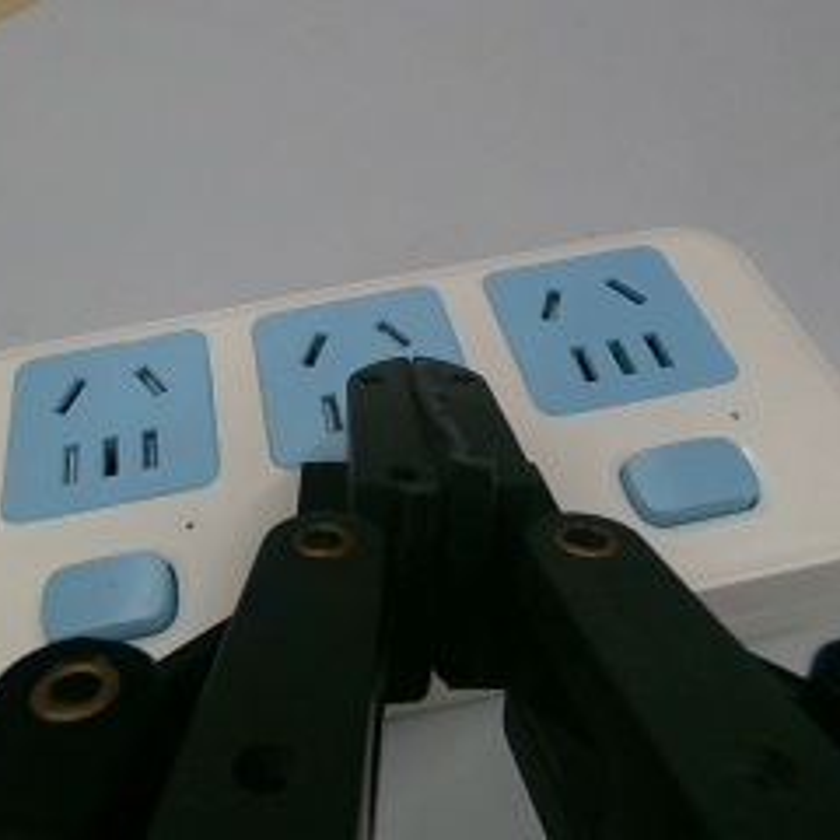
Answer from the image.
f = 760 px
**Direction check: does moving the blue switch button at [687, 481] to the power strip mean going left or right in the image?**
left

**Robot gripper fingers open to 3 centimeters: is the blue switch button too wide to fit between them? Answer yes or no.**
no

